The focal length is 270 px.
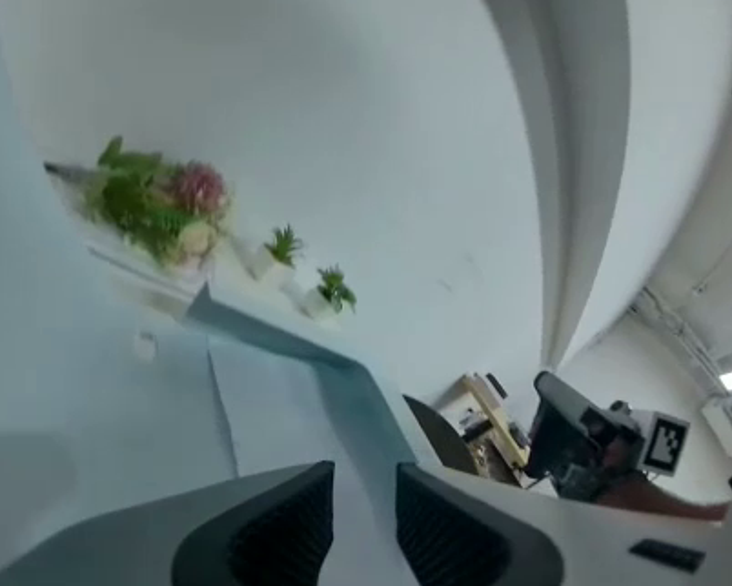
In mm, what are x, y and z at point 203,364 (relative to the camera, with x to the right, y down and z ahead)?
(-134, 56, 200)

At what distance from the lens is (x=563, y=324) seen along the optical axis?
175.6cm

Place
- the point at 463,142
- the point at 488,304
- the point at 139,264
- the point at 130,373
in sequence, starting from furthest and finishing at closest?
the point at 488,304, the point at 463,142, the point at 139,264, the point at 130,373

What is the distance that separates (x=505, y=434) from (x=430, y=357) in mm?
759

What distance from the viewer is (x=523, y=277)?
3.341 feet

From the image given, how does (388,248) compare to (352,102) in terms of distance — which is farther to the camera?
(388,248)

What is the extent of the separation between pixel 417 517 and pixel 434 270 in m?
0.67

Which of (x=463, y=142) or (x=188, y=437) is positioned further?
(x=463, y=142)

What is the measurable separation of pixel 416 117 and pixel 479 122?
0.494 ft

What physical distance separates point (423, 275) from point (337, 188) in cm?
35.0

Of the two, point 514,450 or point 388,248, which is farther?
point 514,450

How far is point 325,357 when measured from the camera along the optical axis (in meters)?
0.30

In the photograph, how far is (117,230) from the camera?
8.65 inches

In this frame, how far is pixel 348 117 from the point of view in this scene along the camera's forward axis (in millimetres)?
376

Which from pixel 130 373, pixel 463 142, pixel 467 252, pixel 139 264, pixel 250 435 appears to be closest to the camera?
pixel 130 373

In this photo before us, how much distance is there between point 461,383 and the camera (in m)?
1.66

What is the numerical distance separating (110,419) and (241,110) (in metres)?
0.36

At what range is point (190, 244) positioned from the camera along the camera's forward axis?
0.25m

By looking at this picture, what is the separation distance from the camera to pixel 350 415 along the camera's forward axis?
11.32 inches

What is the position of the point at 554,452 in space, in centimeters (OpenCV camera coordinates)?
(22.6, 18.1, 25.5)

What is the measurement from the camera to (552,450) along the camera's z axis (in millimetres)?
257

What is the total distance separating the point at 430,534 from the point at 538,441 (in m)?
0.29

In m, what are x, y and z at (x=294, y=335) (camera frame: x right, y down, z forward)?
(-0.067, 0.039, 0.247)
